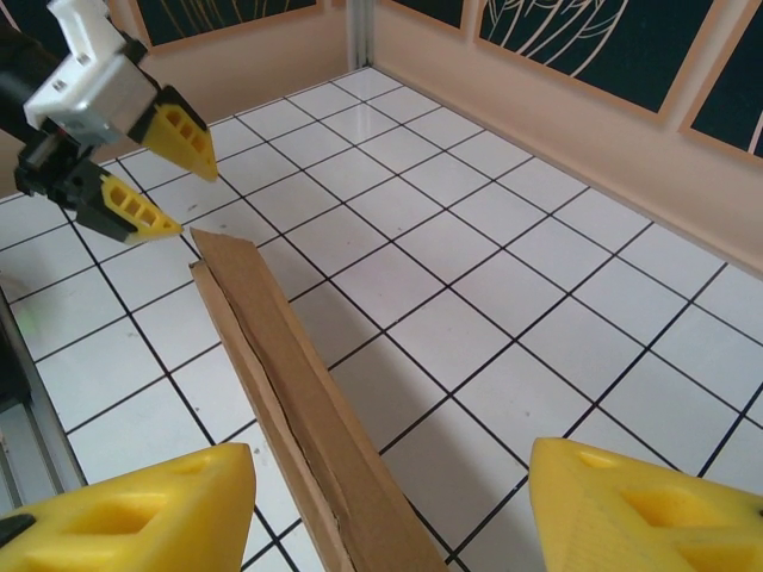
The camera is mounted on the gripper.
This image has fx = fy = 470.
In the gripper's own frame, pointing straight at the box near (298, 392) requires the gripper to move down.
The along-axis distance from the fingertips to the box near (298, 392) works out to 14.9cm.
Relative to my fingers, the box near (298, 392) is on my left.
